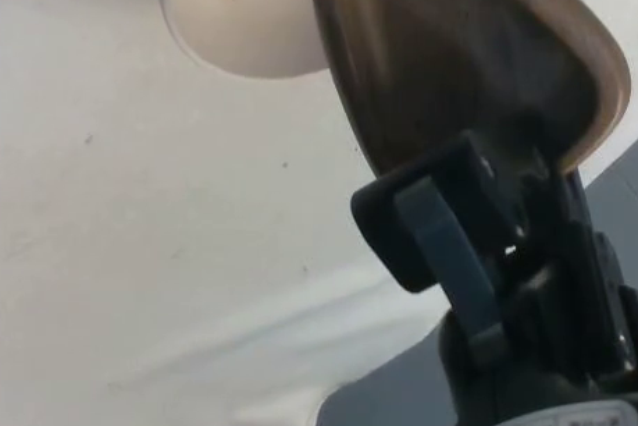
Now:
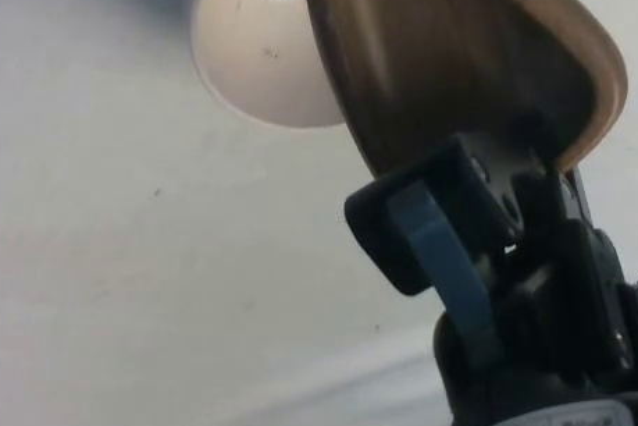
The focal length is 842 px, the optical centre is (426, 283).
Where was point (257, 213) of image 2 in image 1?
[192, 159]
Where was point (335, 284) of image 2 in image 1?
[267, 229]
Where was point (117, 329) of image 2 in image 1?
[36, 283]
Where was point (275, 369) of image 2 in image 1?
[200, 316]
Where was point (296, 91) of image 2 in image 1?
[259, 37]
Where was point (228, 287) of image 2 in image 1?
[157, 236]
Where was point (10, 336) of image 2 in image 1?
out of view
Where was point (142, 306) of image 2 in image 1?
[64, 259]
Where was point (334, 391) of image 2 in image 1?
[257, 335]
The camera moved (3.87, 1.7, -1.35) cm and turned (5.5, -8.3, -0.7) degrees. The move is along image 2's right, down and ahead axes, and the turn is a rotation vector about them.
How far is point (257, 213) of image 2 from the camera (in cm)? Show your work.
Same point in image 1: (192, 159)
Lens distortion: small
With the camera's turn undone = (192, 159) rotated by (-5.5, 8.3, 0.7) degrees = (322, 241)
Parallax in x = 322 - 257 = 65 px
Pixels from centre = 322 - 426 = -104 px
Depth = (focal length * move right - pixels from centre * move ahead) / parallax = (842 * 3.87 - (-104) * (-1.35)) / 65 = (3258.54 - 140.4) / 65 = 3118.14 / 65 = 48.0 cm
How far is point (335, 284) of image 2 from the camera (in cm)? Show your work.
Same point in image 1: (267, 229)
Lens distortion: small
With the camera's turn undone = (267, 229) rotated by (-5.5, 8.3, 0.7) degrees = (391, 309)
Parallax in x = 391 - 335 = 56 px
Pixels from centre = 391 - 426 = -35 px
Depth = (focal length * move right - pixels from centre * move ahead) / parallax = (842 * 3.87 - (-35) * (-1.35)) / 56 = (3258.54 - 47.25) / 56 = 3211.29 / 56 = 57.3 cm
